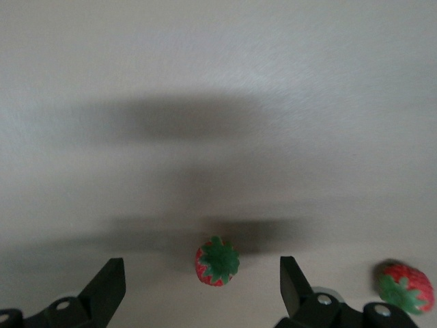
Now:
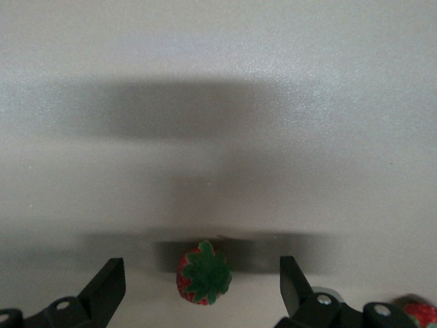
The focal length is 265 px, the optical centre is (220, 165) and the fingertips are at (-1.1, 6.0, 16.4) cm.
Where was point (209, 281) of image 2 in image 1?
[221, 266]
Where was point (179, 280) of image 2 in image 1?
[198, 267]
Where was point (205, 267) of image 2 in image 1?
[216, 255]
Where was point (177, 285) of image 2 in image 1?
[196, 271]
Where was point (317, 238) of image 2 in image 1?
[304, 222]
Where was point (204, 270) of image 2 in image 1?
[216, 257]
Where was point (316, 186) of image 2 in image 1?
[297, 180]
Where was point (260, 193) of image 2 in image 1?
[253, 189]
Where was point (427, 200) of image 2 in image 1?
[388, 180]
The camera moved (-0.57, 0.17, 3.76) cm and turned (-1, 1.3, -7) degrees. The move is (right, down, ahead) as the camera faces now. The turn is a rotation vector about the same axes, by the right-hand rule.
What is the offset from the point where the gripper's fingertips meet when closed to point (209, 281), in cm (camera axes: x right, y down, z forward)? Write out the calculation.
Match in image 1: (221, 266)
Lens distortion: small
With the camera's turn undone = (221, 266) rotated by (1, -1.3, 7) degrees = (203, 260)
Parallax in y = 260 - 281 = -21 px
Pixels from centre = 260 - 165 = 95 px
Depth = (focal length * move down - pixels from centre * move ahead) / parallax = (265 * 0.17 - 95 * 3.76) / (-21) = (45.05 - 357.2) / (-21) = -312.15 / (-21) = 14.9 cm
Right of the camera = (x - centre x) * depth / focal length = (209 - 220) * 14.9 / 265 = -0.6 cm
Down from the camera = (y - centre y) * depth / focal length = (281 - 165) * 14.9 / 265 = 6.5 cm
From the fingertips = (right, down, depth) - fingertips = (-0.6, 6.5, 14.9) - (-1.1, 6.0, 16.4) = (0.5, 0.5, -1.5) cm
Is that point where the fingertips would close? yes
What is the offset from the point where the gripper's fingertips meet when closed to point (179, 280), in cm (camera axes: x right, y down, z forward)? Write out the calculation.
Match in image 1: (198, 267)
Lens distortion: small
With the camera's turn undone = (198, 267) rotated by (1, -1.3, 7) degrees = (180, 258)
Parallax in y = 258 - 280 = -22 px
Pixels from centre = 258 - 165 = 93 px
Depth = (focal length * move down - pixels from centre * move ahead) / parallax = (265 * 0.17 - 93 * 3.76) / (-22) = (45.05 - 349.68) / (-22) = -304.63 / (-22) = 13.8 cm
Right of the camera = (x - centre x) * depth / focal length = (179 - 220) * 13.8 / 265 = -2.1 cm
Down from the camera = (y - centre y) * depth / focal length = (280 - 165) * 13.8 / 265 = 6.0 cm
From the fingertips = (right, down, depth) - fingertips = (-2.1, 6.0, 13.8) - (-1.1, 6.0, 16.4) = (-1.0, 0.0, -2.6) cm
Is that point where the fingertips would close? yes
